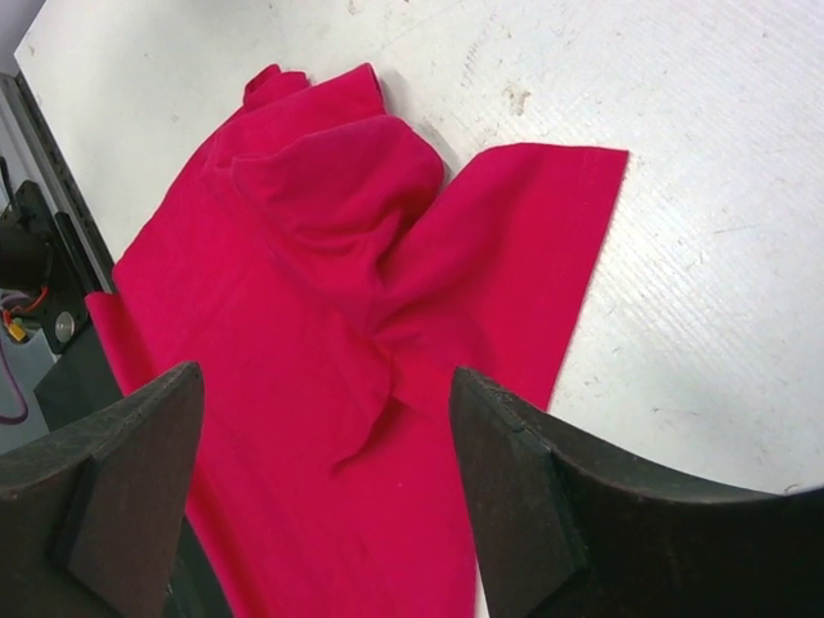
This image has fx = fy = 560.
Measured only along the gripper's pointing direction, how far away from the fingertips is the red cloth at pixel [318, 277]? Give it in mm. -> 139 millimeters
